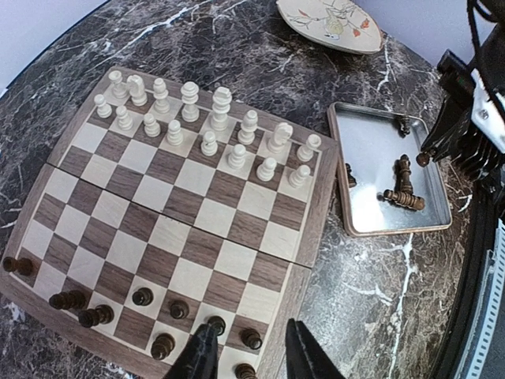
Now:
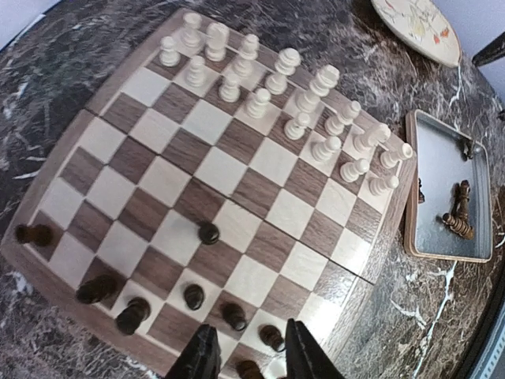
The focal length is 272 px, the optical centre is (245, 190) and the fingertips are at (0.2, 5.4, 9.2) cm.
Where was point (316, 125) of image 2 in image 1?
[229, 139]
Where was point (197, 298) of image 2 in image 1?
[145, 297]
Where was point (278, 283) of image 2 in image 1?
[214, 278]
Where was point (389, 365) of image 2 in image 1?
[360, 346]
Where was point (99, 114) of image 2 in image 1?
[57, 166]
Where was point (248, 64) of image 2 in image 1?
[165, 102]
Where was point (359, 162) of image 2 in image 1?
[265, 161]
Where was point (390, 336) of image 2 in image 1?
[351, 317]
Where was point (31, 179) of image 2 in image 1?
[13, 226]
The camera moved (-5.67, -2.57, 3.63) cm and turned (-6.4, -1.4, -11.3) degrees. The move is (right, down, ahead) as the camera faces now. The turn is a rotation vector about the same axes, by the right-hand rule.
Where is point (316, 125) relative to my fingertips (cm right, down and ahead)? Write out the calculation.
In image 1: (229, 139)
Lens distortion: small
Corrected for the turn = (229, 139) rotated by (6.4, 1.4, 11.3) degrees = (249, 105)
Parallax in x = 249 − 316 = -67 px
Pixels from centre = 249 − 245 = 4 px
Depth = (focal length × move right − pixels from centre × move ahead) / parallax = (272 × (-5.67) − 4 × 3.63) / (-67) = (-1542.24 − 14.52) / (-67) = -1556.76 / (-67) = 23.2 cm
Right of the camera ≈ 6.2 cm
Down from the camera ≈ -5.7 cm
Offset = (right, down, depth) − fingertips = (6.2, -5.7, 23.2) − (0.2, 5.4, 9.2) = (6.0, -11.1, 14.0) cm
Would the fingertips close on that exact spot? no
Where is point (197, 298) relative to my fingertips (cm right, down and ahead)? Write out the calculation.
In image 1: (145, 297)
Lens distortion: too large to triangulate
Depth by eye ≈ 16.2 cm
Right of the camera ≈ -3.1 cm
Down from the camera ≈ 6.9 cm
Offset = (right, down, depth) − fingertips = (-3.1, 6.9, 16.2) − (0.2, 5.4, 9.2) = (-3.3, 1.5, 7.0) cm
Would the fingertips close on that exact spot? no
